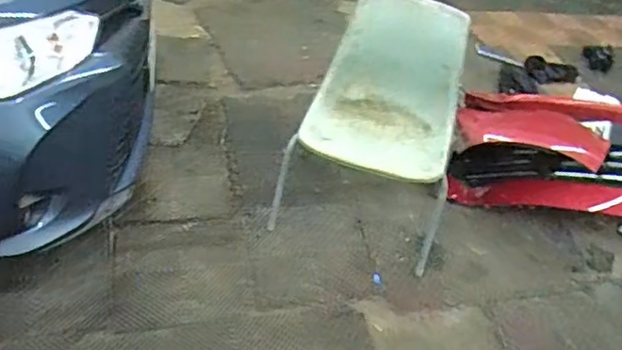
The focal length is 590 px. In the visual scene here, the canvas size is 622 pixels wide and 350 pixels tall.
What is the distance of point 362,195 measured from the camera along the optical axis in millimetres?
2221

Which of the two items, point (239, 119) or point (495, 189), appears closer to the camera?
point (495, 189)

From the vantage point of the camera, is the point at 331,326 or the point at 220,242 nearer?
the point at 331,326

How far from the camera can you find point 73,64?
1.614 metres

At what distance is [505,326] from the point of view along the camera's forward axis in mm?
1873

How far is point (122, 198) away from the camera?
1.778m

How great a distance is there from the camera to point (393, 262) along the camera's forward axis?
2.020 m

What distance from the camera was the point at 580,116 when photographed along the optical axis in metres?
2.393

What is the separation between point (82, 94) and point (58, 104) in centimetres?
7.2

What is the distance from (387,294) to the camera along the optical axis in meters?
1.935

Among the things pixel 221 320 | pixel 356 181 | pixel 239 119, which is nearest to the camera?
pixel 221 320

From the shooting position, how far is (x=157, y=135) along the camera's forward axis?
2.339m

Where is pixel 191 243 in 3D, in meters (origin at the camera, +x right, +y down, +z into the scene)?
(-0.400, 0.229, 1.973)

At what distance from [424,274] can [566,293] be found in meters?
0.491

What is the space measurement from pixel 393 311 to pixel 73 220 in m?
1.018

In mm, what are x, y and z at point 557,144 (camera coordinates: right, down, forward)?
(906, -113, 2155)

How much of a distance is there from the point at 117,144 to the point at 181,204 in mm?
442

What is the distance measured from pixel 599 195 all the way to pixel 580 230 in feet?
0.515

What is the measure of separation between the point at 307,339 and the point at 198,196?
70.7 cm

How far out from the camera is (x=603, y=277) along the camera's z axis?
211.3 centimetres

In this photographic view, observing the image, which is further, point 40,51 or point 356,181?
point 356,181

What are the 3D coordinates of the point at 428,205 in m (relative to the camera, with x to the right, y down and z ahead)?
(0.447, 0.117, 2.237)

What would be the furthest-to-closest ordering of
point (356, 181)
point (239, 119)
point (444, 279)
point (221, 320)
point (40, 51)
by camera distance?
point (239, 119) → point (356, 181) → point (444, 279) → point (221, 320) → point (40, 51)
